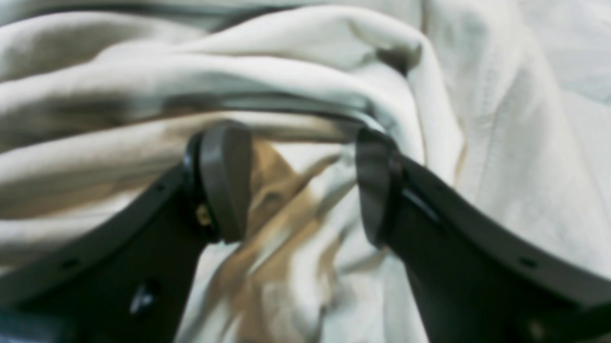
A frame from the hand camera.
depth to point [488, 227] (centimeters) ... 6.3
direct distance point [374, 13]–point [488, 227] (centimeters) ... 10.8
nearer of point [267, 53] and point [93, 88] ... point [93, 88]
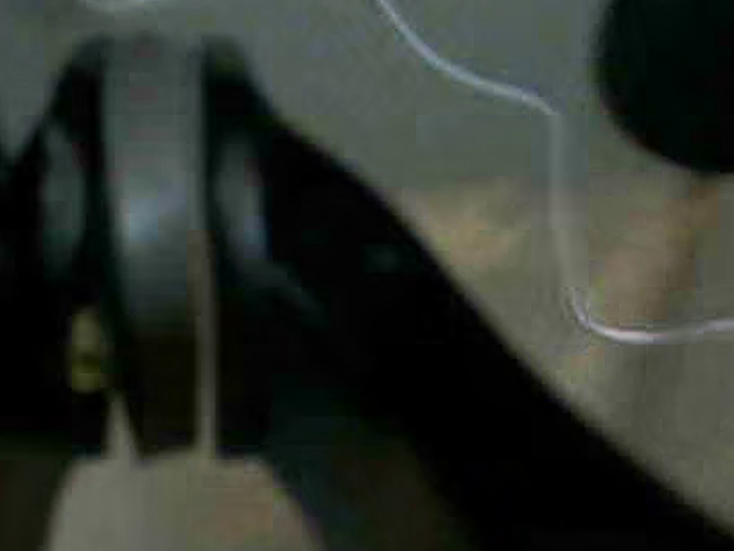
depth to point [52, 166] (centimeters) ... 8.9
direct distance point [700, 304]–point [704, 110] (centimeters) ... 19.5
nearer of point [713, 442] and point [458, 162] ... point [458, 162]
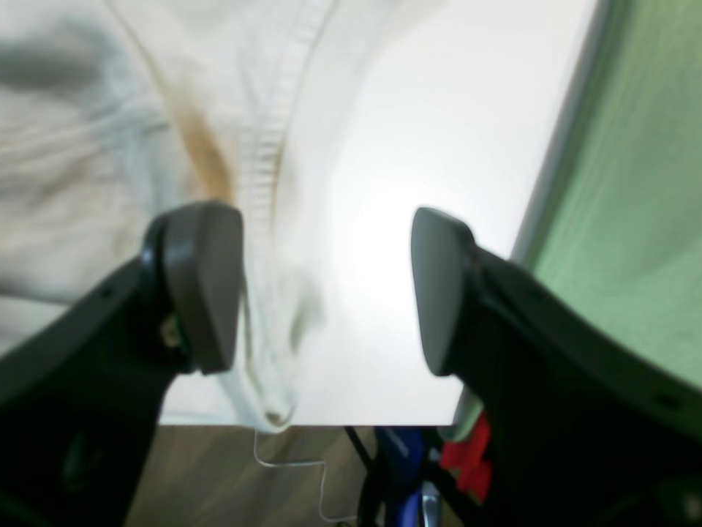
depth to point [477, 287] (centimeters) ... 8.2
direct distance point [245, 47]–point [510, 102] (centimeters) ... 11.9
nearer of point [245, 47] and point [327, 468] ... point [245, 47]
